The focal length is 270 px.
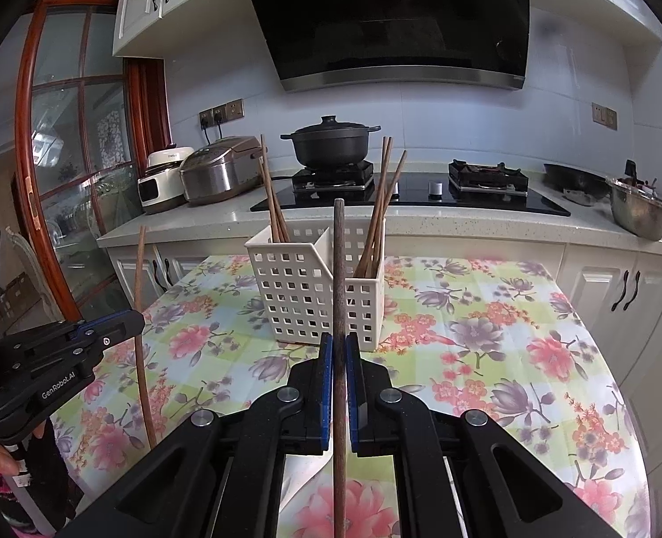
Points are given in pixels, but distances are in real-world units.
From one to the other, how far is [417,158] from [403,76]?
336mm

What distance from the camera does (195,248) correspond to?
2.294 feet

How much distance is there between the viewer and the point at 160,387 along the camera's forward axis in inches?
11.62

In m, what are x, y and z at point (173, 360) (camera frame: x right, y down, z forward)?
(-0.237, 0.134, 0.343)

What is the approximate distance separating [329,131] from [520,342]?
0.65 metres

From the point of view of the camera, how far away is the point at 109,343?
0.14m

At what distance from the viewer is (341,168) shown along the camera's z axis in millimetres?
741

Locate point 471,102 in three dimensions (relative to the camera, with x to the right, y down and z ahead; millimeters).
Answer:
(530, -640, 801)

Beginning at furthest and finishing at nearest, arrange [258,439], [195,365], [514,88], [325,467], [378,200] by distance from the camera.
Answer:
[514,88]
[195,365]
[378,200]
[325,467]
[258,439]

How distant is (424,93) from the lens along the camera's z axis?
839 millimetres

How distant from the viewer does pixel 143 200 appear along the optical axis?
0.92 meters

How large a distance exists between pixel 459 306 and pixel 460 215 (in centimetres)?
19.0

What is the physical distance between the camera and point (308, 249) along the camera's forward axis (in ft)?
0.92

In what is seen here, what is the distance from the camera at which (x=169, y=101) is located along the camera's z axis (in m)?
1.07

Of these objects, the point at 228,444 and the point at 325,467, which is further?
the point at 325,467

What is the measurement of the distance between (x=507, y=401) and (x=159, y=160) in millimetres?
1240

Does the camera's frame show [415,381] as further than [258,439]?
Yes

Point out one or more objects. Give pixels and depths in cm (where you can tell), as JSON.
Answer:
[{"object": "darker chopstick", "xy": [339, 266]}, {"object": "tabletop", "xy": [492, 337], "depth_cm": 31.7}, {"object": "white basket", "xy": [292, 284], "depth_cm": 31.0}]
